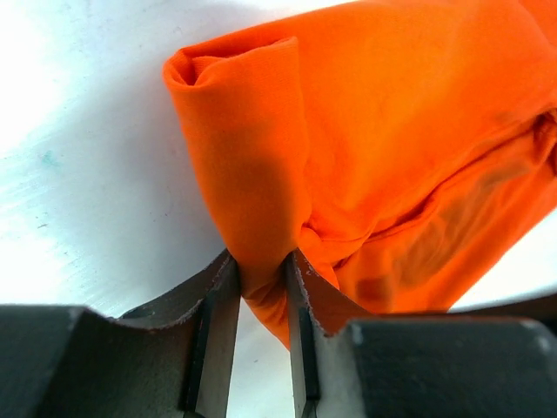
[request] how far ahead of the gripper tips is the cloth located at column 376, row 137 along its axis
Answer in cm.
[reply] About 4.6 centimeters along the axis.
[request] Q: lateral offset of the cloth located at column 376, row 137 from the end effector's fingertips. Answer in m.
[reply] Approximately 0.051 meters to the right.
